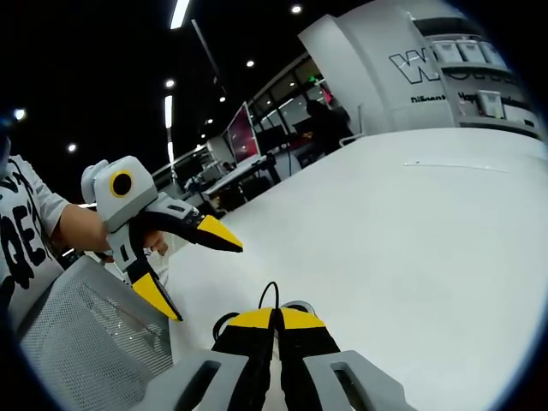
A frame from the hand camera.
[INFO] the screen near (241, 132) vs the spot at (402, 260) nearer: The spot at (402, 260).
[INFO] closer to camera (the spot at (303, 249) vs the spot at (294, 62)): The spot at (303, 249).
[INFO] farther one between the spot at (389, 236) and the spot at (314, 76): The spot at (314, 76).
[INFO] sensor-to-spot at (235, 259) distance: 30.8 cm.
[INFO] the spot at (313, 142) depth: 191.1 cm.
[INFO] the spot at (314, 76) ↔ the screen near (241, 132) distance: 290.9 cm.
